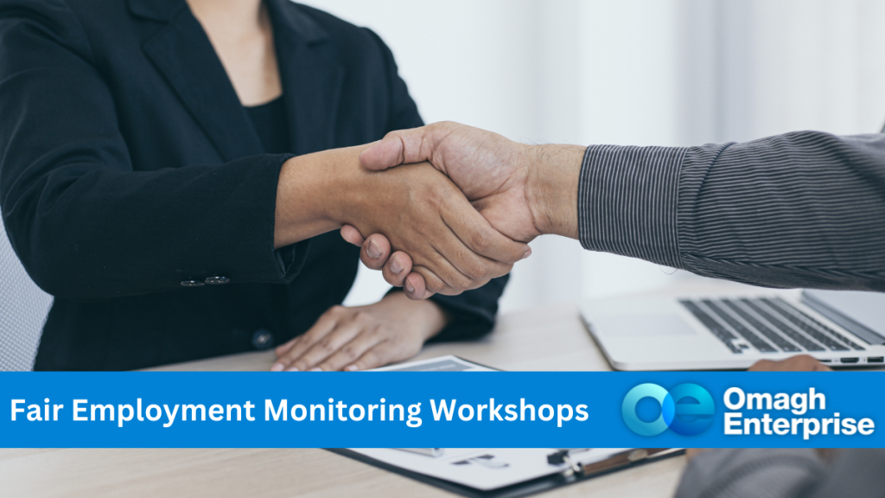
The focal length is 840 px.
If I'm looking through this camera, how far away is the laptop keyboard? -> It's 79.7 cm away.
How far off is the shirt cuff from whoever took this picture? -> 66.8 cm.
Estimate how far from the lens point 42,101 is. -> Somewhere near 75.0 cm.
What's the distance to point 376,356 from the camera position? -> Its depth is about 76.1 cm.
